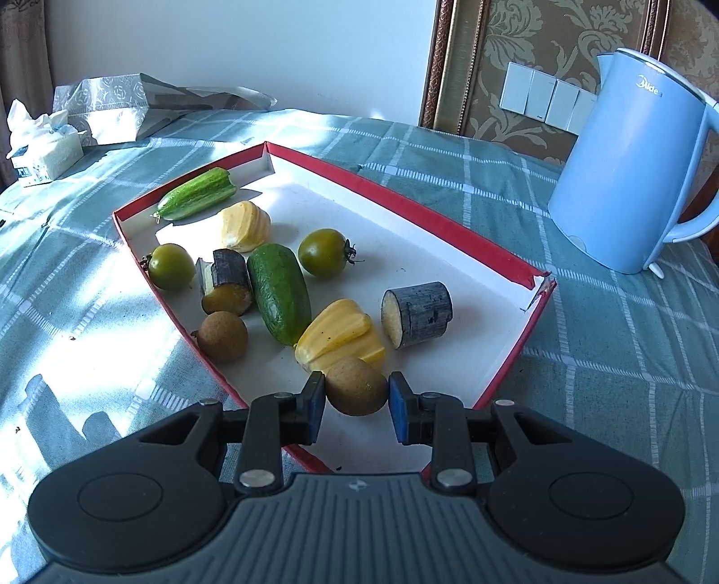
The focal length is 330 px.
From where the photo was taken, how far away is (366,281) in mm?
241

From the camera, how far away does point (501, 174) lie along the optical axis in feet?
1.275

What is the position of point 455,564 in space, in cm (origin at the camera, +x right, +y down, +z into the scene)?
(1.4, 3.8, 3.6)

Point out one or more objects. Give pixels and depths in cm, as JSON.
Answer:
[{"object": "brown round fruit", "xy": [356, 385], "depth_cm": 13.2}, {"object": "red tray", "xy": [432, 218], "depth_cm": 25.4}]

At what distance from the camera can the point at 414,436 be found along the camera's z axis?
9.2cm

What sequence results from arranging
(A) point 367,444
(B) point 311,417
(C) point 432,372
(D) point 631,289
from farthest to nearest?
(D) point 631,289, (C) point 432,372, (A) point 367,444, (B) point 311,417

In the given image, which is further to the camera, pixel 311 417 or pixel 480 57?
pixel 480 57

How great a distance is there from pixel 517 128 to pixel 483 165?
0.184m

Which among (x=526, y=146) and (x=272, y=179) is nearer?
(x=272, y=179)

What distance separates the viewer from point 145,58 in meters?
0.563

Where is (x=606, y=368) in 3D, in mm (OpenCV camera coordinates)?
(194, 54, 203)

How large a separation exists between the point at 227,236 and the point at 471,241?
184 mm

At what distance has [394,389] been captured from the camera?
116 millimetres

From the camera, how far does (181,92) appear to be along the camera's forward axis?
0.458 metres

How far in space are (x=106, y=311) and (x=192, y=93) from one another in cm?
48.7

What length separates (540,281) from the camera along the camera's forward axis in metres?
0.213

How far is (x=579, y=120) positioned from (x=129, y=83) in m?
0.746

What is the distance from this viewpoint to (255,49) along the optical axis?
52.5cm
